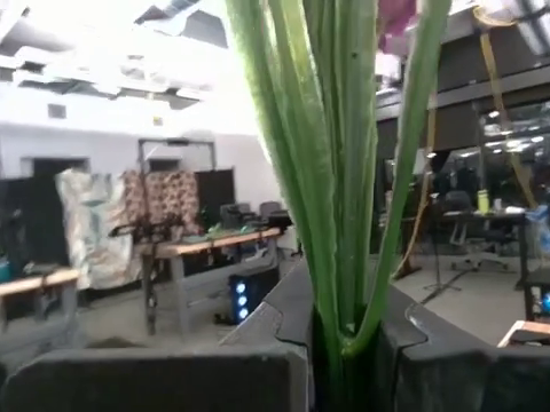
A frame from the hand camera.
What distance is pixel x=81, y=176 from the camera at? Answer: 4127 mm
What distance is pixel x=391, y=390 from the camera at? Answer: 60 mm
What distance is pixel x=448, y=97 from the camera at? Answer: 4664 mm
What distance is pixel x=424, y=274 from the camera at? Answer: 4566 mm
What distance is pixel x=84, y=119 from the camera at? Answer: 4323 mm
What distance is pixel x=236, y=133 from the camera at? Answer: 5159 mm
